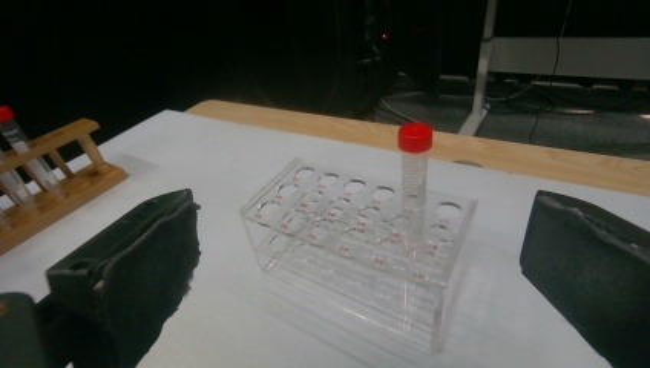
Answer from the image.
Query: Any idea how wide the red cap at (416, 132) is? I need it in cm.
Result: Around 1.9 centimeters across.
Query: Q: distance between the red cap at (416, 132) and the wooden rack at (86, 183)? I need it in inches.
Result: Just about 17.1 inches.
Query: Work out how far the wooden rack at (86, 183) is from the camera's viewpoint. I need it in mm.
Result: About 433 millimeters.
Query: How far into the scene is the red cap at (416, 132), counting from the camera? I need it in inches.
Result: Its depth is about 7.9 inches.
